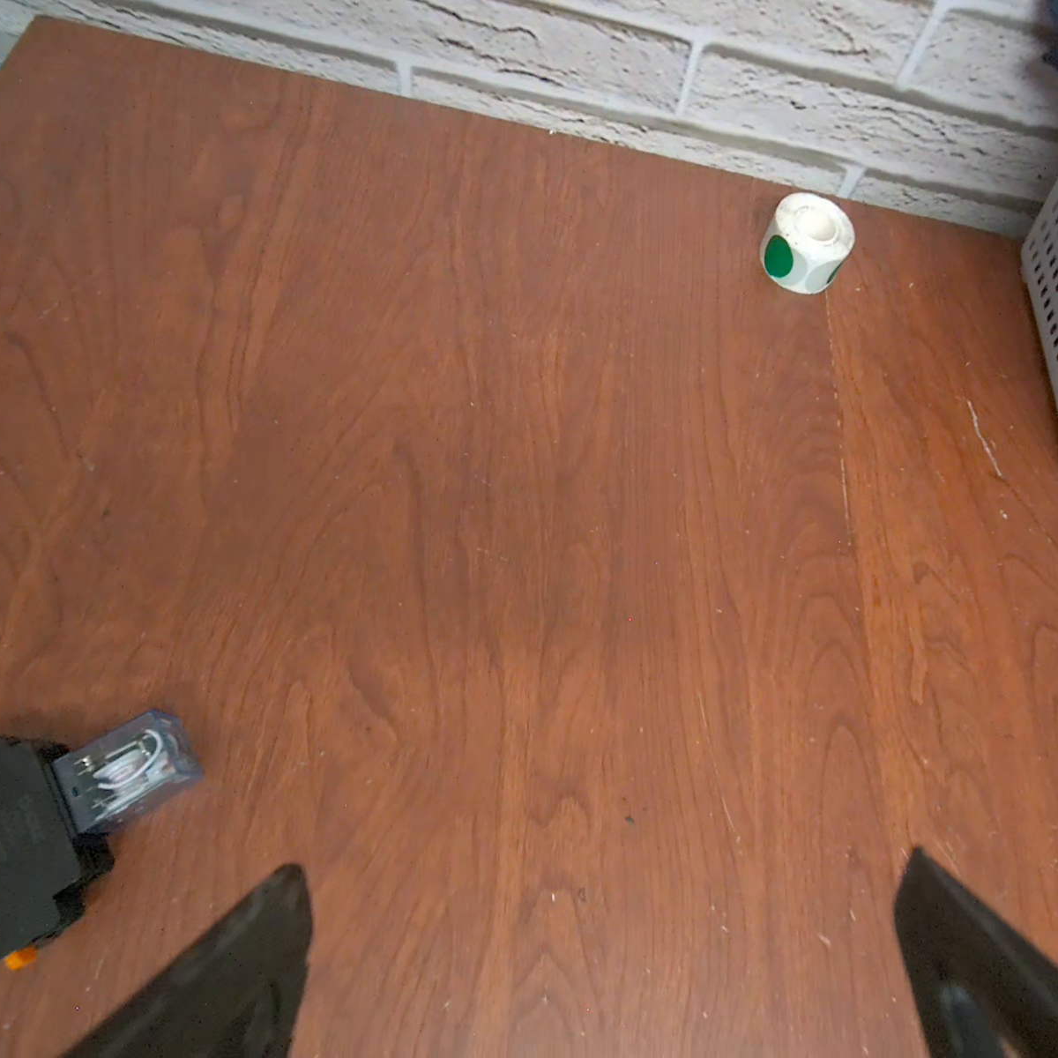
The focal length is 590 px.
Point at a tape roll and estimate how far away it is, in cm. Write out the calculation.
Position in the image: (812, 236)
Edges: (768, 227), (843, 260)
Size in the image = √((843 - 768)² + (260 - 227)²) = 82 px
True size ≈ 5.2 cm
Depth = focal length × true size / size in the image = 590 × 5.2 / 82 = 37.4 cm
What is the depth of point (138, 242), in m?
0.32
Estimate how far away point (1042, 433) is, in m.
0.40
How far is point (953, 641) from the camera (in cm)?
32.8
